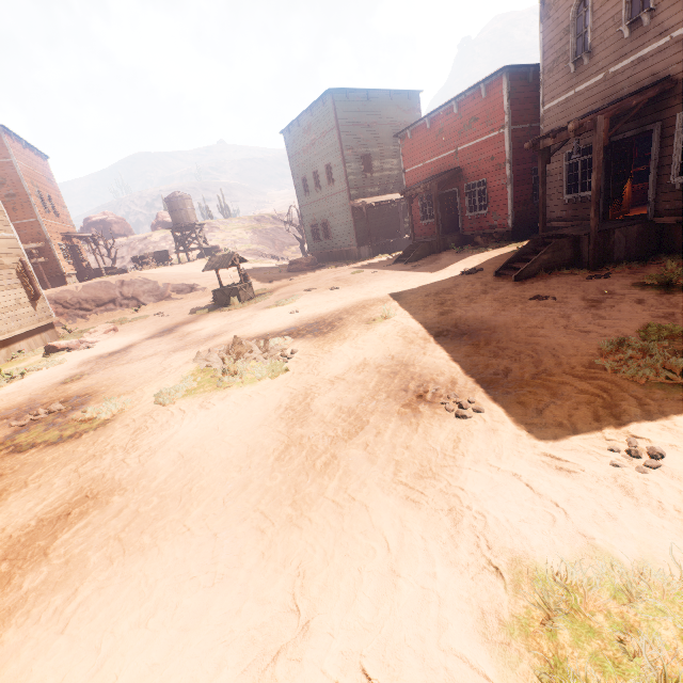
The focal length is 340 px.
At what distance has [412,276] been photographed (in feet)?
45.0

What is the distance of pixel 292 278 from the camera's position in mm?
23250

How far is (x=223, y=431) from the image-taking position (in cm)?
492

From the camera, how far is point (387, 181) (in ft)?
85.4

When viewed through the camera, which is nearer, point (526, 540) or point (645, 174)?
point (526, 540)

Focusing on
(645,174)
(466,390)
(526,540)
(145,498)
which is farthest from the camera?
(645,174)

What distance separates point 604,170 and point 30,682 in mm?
14799

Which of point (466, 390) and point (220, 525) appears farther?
point (466, 390)

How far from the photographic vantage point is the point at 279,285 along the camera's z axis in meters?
20.4

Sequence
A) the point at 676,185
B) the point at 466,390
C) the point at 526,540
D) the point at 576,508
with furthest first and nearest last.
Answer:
the point at 676,185
the point at 466,390
the point at 576,508
the point at 526,540

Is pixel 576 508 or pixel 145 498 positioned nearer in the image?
pixel 576 508

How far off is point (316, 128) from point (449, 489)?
91.4ft

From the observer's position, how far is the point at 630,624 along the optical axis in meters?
1.93

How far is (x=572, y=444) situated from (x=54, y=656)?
14.8ft

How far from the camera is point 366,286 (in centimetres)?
1366

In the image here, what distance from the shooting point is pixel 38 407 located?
760 centimetres

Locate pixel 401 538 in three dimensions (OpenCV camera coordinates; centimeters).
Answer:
(48, 158, 274)

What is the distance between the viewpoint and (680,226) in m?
8.63

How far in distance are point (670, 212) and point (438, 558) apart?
11.0 metres

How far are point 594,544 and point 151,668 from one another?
3.07 meters

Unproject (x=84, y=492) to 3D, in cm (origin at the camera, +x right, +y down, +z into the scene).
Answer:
(-314, 185, 418)

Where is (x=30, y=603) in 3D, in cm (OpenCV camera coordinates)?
(-259, 218, 284)

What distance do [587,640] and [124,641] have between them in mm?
2953
